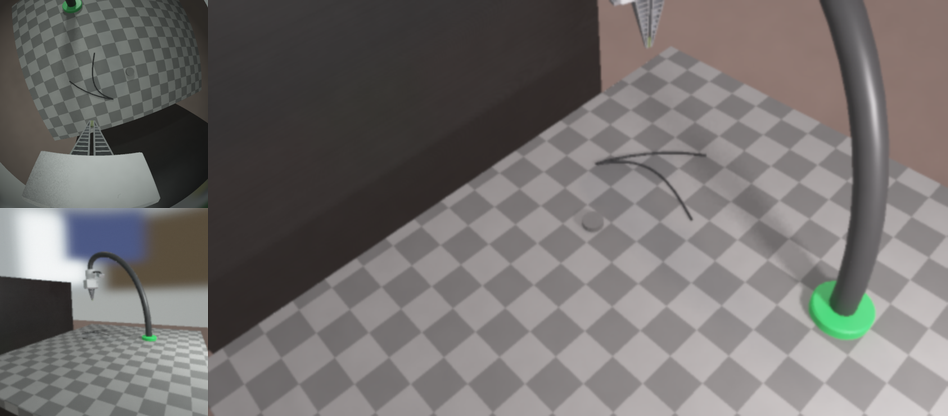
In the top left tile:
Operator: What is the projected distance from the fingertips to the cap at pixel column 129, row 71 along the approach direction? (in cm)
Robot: 23.7 centimetres
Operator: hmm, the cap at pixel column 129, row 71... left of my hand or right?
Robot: Right
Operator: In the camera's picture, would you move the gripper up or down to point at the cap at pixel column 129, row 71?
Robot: Up
